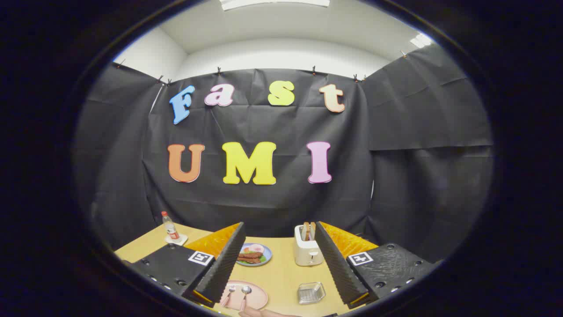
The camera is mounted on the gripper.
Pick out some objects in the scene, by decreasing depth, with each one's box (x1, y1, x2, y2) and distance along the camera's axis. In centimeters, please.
colorful foam letter: [319, 84, 345, 113]; 94.9 cm
black curtain: [143, 69, 372, 237]; 92.2 cm
colorful foam letter: [268, 81, 295, 106]; 91.9 cm
colorful foam letter: [307, 142, 332, 184]; 90.6 cm
colorful foam letter: [222, 142, 276, 185]; 88.4 cm
colorful foam letter: [204, 84, 234, 107]; 87.5 cm
colorful foam letter: [169, 85, 195, 125]; 83.7 cm
colorful foam letter: [168, 144, 205, 183]; 81.5 cm
white toaster: [294, 225, 324, 266]; 43.9 cm

